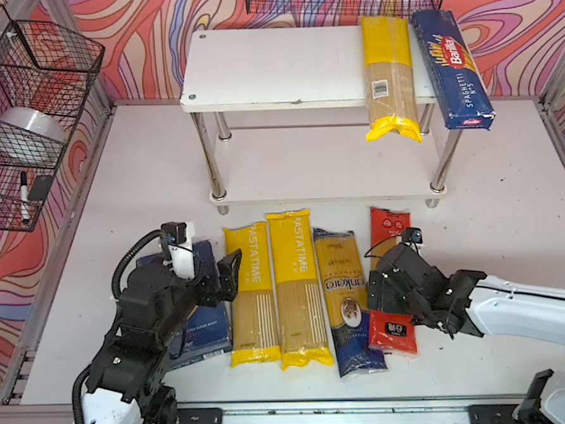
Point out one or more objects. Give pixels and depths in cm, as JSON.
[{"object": "blue Barilla spaghetti bag", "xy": [463, 110], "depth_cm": 68.8}, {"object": "blue Barilla pasta box", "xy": [206, 331], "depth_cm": 78.9}]
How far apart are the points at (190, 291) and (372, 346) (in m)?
0.34
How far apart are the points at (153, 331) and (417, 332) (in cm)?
48.9
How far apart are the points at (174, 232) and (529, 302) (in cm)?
48.6
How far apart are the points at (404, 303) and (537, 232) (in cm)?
42.0
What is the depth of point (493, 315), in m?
0.58
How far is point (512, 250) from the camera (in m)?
0.98
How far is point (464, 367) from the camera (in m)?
0.83
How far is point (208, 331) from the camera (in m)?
0.79
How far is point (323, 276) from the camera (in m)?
0.91
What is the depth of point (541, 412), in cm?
64.0
